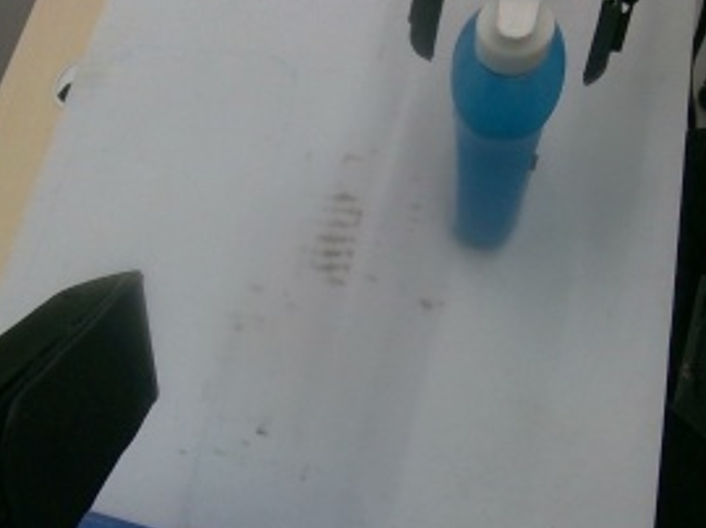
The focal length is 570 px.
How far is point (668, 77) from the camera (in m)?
0.428
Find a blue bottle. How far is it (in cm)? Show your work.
Pixel: (511, 50)
Opposite edges: (456, 121), (545, 121)
Size in pixels = 545 - 456 = 89 px
Physical size ≈ 4.0 cm
Distance = focal length * physical size / size in pixels = 570 * 4.0 / 89 = 25.6 cm
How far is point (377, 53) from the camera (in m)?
0.466
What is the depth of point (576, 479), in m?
0.359
